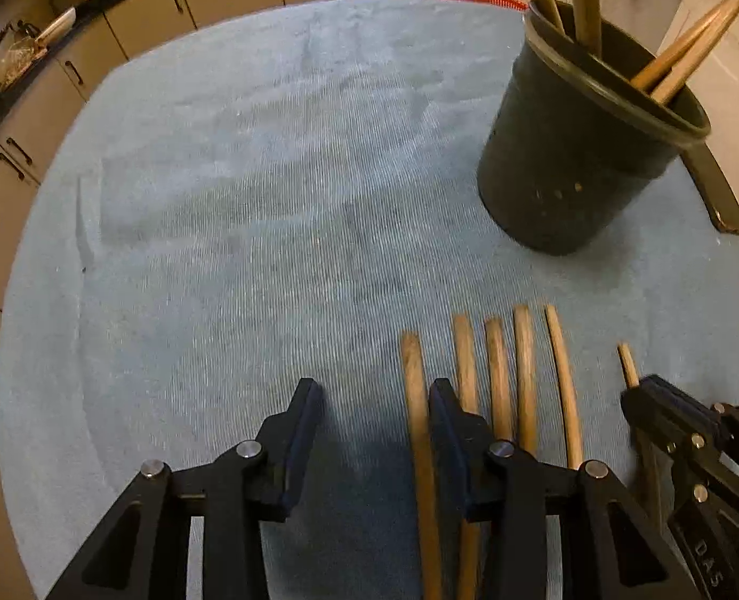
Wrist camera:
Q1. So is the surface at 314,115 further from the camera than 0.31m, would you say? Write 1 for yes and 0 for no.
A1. 0

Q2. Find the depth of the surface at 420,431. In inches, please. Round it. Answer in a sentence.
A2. The distance from the camera to the surface at 420,431 is 4in.

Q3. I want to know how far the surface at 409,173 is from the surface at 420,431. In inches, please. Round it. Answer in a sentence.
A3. The estimated distance from the surface at 420,431 to the surface at 409,173 is 4in.

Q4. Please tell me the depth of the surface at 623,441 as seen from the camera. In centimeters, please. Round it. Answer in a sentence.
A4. The distance between the lens and the surface at 623,441 is 10cm.

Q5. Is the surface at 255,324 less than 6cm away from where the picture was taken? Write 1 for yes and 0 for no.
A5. 0

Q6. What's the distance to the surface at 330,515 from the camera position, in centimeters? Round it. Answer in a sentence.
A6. Looking through the camera, the surface at 330,515 is about 10cm away.

